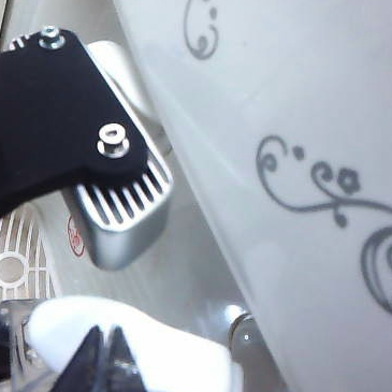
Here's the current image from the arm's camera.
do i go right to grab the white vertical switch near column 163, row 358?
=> Yep
